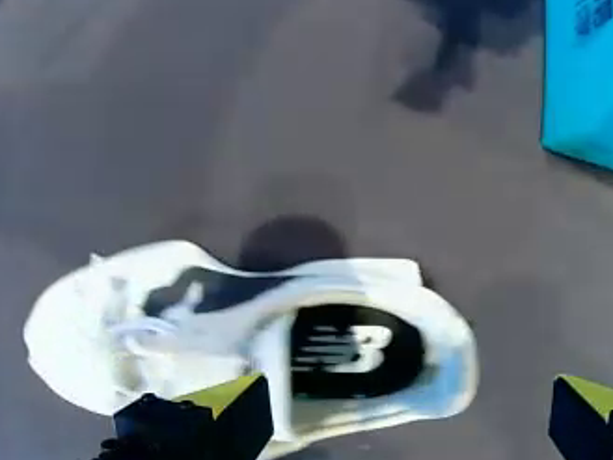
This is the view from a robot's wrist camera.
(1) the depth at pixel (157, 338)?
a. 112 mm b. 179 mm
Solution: b
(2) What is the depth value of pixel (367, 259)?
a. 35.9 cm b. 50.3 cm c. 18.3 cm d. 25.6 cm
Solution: d
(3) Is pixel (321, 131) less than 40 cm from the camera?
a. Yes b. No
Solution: a
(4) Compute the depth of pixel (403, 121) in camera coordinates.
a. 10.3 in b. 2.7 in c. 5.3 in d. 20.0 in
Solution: a
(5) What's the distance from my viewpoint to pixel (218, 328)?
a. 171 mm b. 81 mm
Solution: a
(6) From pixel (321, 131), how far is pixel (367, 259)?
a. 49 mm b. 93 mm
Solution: b
